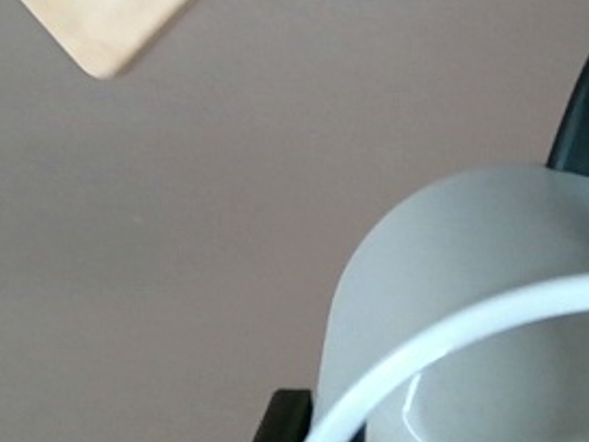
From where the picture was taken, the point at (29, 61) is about 52cm away.
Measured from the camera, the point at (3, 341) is 59cm away.
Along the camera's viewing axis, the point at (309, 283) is 52cm out.
